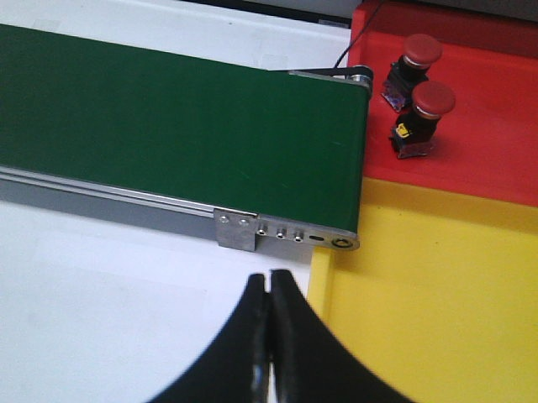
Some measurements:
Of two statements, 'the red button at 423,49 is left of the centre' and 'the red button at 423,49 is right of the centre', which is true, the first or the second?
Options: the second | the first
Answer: the second
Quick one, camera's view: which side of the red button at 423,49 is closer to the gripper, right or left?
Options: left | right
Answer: left
